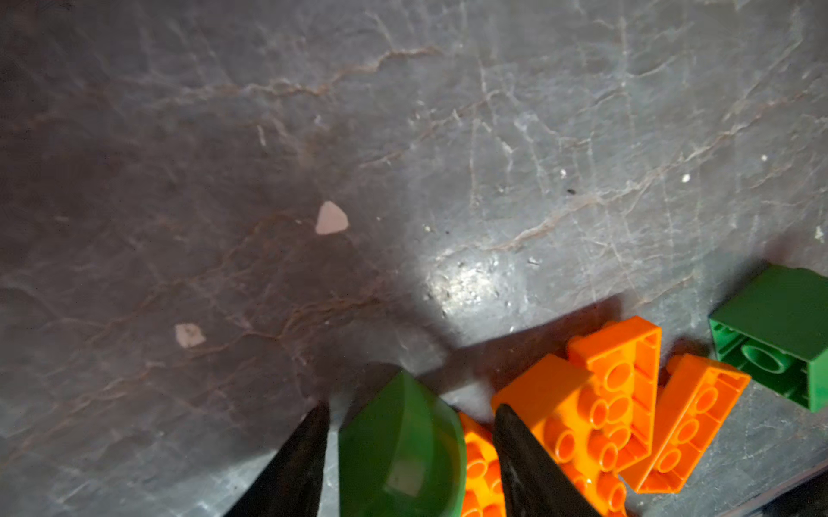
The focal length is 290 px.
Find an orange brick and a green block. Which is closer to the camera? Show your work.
Orange brick: pixel (705, 386), depth ≈ 12.7 cm
Green block: pixel (401, 442), depth ≈ 8.0 cm
Depths: 8.0 < 12.7
Answer: green block
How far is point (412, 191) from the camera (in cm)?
8.3
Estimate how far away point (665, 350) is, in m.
0.132
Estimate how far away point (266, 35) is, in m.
0.065
